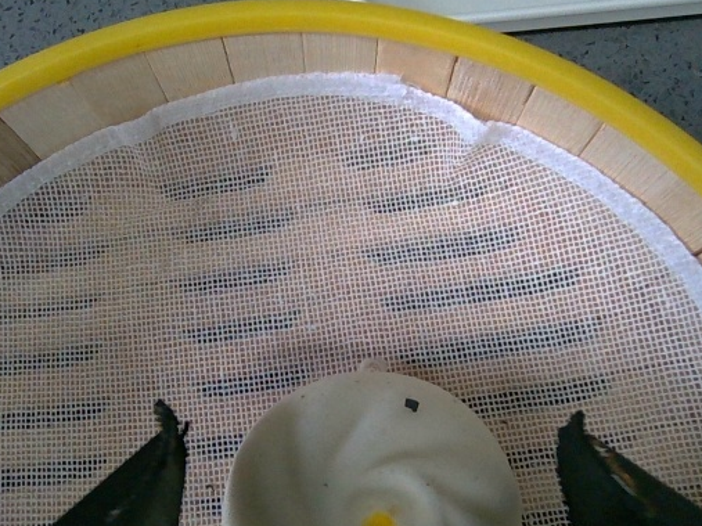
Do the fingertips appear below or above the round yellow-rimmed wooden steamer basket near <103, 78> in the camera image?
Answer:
below
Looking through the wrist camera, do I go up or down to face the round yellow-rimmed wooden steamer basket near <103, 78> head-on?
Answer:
up
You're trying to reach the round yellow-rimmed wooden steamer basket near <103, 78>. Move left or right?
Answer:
left
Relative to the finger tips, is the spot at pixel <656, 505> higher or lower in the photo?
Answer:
lower
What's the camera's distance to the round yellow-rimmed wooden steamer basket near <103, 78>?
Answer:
12.0 centimetres
